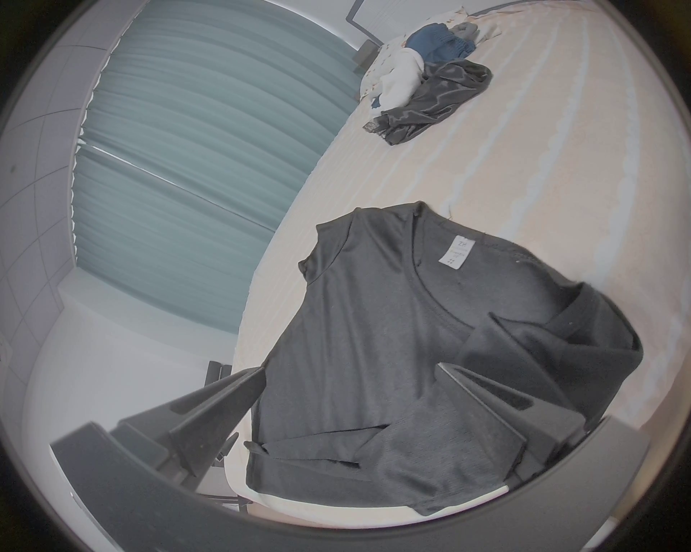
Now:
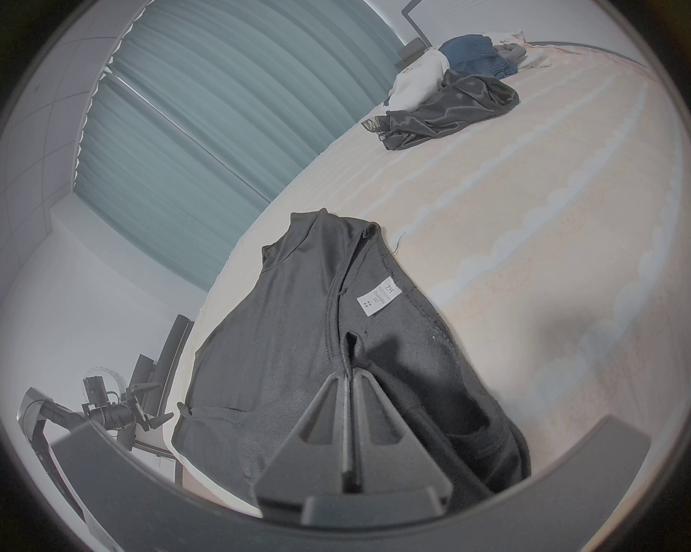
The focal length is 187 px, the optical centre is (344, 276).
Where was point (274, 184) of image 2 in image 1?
[273, 213]
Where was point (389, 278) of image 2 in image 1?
[458, 237]
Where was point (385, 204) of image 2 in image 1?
[418, 186]
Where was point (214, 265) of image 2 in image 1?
[233, 305]
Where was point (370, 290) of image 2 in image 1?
[446, 251]
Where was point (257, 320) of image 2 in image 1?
[323, 326]
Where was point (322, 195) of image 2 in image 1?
[340, 201]
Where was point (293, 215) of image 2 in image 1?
[318, 226]
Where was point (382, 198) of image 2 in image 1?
[412, 183]
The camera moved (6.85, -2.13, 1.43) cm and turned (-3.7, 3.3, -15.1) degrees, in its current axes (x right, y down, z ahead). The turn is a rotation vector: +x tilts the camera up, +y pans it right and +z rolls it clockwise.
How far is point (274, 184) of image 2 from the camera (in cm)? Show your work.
Match in image 1: (273, 213)
Lens distortion: too large to triangulate
Depth: about 146.3 cm
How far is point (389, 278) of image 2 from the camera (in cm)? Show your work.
Match in image 1: (458, 237)
Lens distortion: too large to triangulate
Depth: about 14.7 cm
